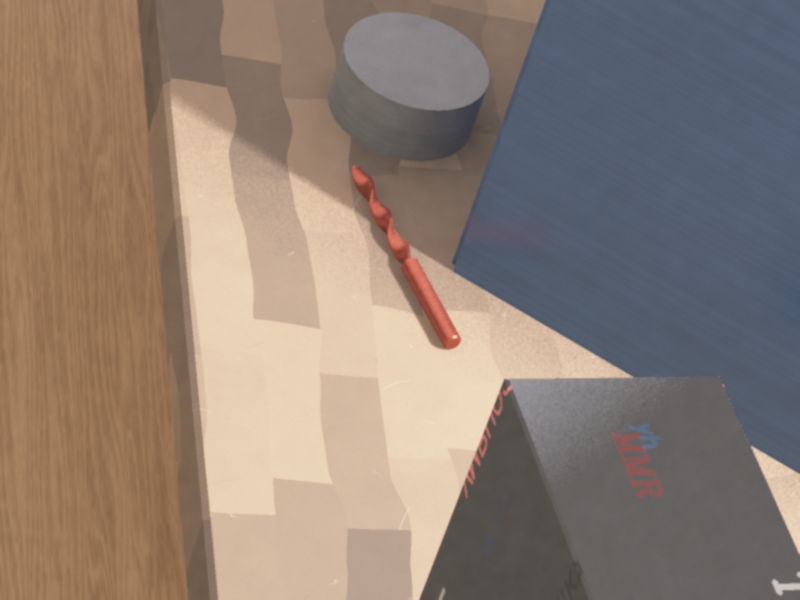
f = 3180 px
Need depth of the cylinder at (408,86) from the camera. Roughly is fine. 115 cm.
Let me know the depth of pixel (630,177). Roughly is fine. 106 cm.
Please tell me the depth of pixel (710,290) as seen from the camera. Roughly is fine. 107 cm.
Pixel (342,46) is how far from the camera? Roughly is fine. 116 cm.
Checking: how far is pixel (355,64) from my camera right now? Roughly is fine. 115 cm.
